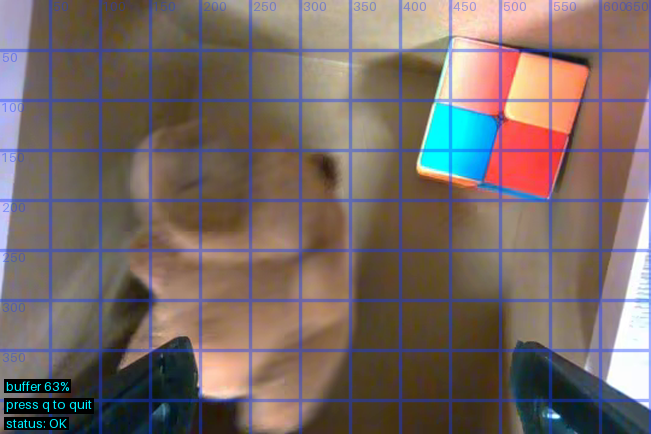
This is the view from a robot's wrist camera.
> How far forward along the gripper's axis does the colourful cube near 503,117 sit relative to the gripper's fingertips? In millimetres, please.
74
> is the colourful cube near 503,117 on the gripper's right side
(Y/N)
Y
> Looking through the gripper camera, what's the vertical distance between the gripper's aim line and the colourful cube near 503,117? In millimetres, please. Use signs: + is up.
44
